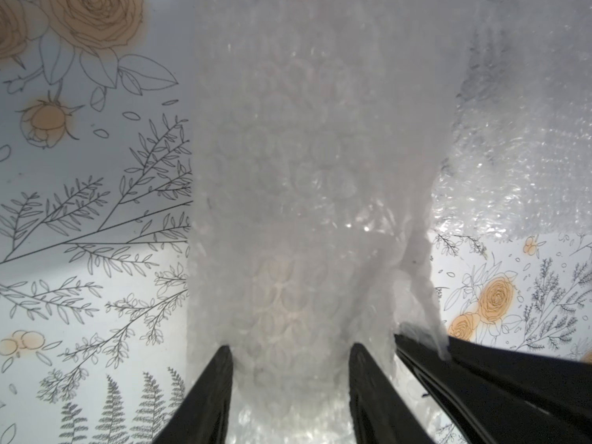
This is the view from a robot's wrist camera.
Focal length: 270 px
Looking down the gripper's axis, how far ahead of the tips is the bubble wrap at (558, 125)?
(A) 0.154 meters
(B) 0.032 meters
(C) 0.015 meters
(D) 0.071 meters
(A)
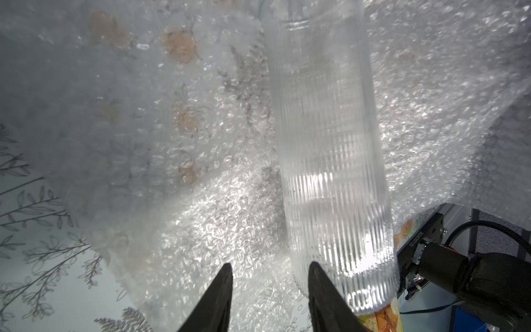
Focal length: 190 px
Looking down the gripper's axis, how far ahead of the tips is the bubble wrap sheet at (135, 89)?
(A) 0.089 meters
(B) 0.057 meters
(B)
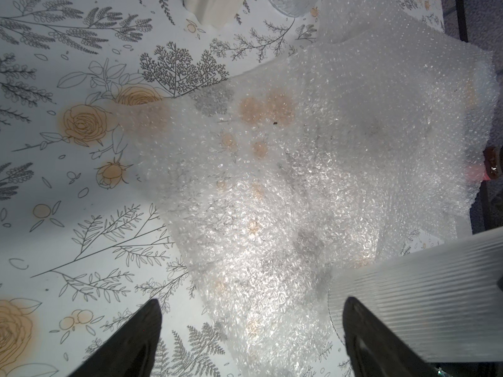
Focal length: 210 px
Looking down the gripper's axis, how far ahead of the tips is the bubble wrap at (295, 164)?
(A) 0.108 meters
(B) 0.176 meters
(B)
